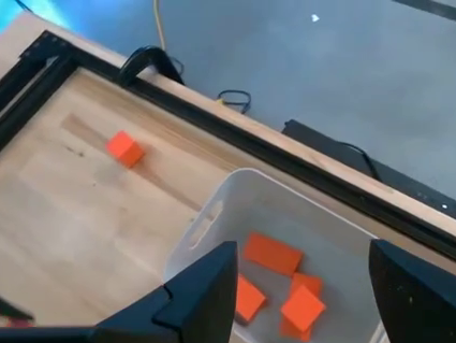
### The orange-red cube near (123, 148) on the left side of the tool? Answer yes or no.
Yes

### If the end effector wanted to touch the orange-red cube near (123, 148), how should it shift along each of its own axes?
Left 0.203 m; down 0.045 m; forward 0.336 m

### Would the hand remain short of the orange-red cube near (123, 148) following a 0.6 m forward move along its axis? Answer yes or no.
No

